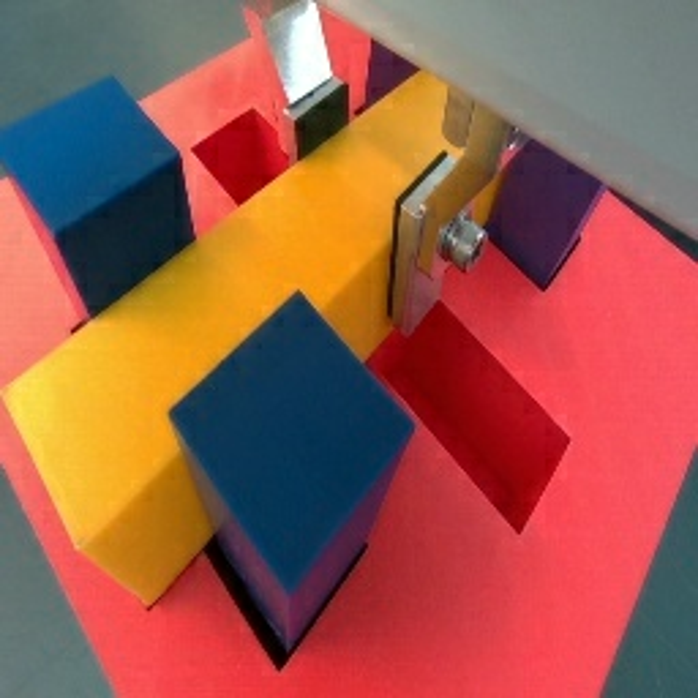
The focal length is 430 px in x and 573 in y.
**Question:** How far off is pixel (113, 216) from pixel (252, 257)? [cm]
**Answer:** 3.3 cm.

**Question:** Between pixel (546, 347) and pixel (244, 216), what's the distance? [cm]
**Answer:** 11.2 cm.

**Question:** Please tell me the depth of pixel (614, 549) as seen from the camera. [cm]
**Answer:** 12.7 cm.

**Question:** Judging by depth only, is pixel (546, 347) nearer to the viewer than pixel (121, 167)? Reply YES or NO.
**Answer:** NO.

